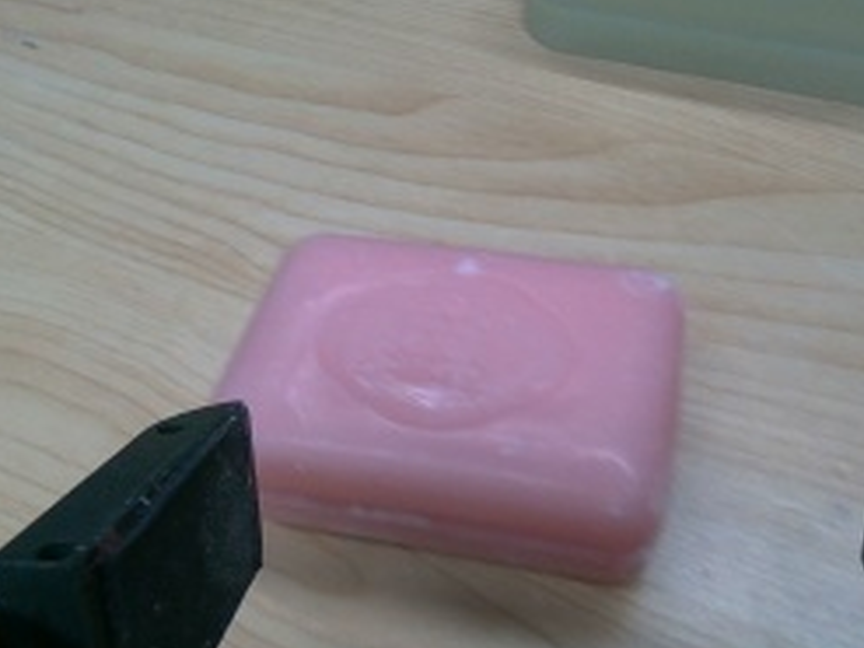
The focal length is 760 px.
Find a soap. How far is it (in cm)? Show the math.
Location: (459, 404)
Opposite edges: (232, 354), (672, 437)
Size in pixels = sqrt((672 - 232)**2 + (437 - 354)**2) = 448 px
Real size ~ 8.1 cm
Depth = focal length * real size / size in pixels = 760 * 8.1 / 448 = 13.7 cm
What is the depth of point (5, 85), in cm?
22.6
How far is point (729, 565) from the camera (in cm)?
13.5
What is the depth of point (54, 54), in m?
0.233
